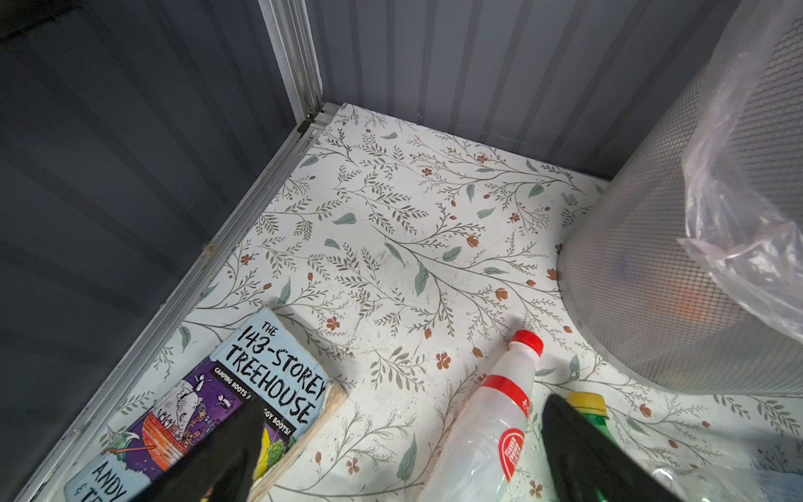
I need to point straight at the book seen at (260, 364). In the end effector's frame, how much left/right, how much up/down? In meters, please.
To line the gripper up with the book seen at (260, 364) in its own frame, it should move 0.135 m to the left and 0.128 m down.
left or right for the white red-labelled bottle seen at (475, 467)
For the white red-labelled bottle seen at (475, 467), it's right.
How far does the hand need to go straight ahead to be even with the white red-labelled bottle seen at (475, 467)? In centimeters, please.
Roughly 6.4 cm ahead of the tips.
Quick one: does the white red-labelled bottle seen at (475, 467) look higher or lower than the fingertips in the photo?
The white red-labelled bottle seen at (475, 467) is lower in the photo.
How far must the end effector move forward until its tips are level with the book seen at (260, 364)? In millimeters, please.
139 mm or so.
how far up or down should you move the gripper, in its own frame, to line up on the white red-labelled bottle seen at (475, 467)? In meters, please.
The TCP, moving up or down in the gripper frame to center on the white red-labelled bottle seen at (475, 467), needs to go 0.153 m down.
